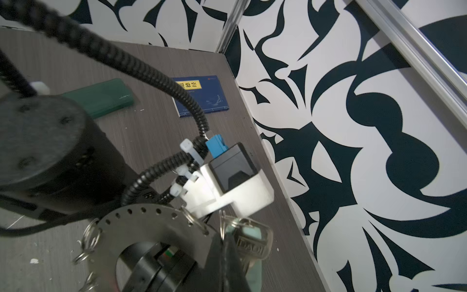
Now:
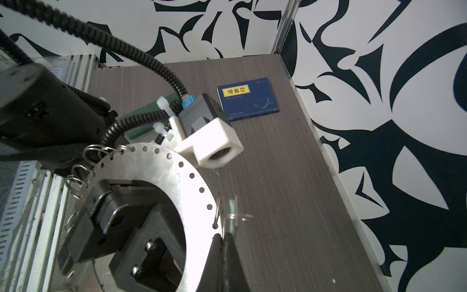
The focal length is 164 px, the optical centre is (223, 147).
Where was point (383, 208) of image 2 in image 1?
[305, 187]
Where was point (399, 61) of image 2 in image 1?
[316, 79]
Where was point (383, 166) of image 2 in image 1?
[305, 155]
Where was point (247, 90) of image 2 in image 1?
[199, 86]
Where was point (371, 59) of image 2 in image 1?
[299, 74]
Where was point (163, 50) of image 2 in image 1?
[89, 21]
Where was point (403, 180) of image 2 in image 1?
[317, 165]
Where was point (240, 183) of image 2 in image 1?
hidden
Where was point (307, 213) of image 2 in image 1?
hidden
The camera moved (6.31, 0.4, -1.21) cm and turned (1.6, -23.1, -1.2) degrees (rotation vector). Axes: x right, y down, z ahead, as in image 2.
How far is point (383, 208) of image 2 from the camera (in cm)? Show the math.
Same point in image 1: (305, 187)
Lens distortion: small
With the camera's turn undone = (305, 187) rotated by (-1.6, 23.1, 1.2) degrees = (416, 212)
Shift in x = 416 - 383 = 33 px
Pixels from centre = 416 - 223 = 193 px
Depth = (focal length * move right - pixels from centre * move ahead) / shift = (164 * 6.31 - 193 * (-1.21)) / 33 = (1034.84 - (-233.53)) / 33 = 1268.37 / 33 = 38.4 cm
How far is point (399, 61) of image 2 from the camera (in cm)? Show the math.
Same point in image 1: (316, 79)
Lens distortion: small, but non-square pixels can throw off triangulation
Estimated depth ~ 32.4 cm
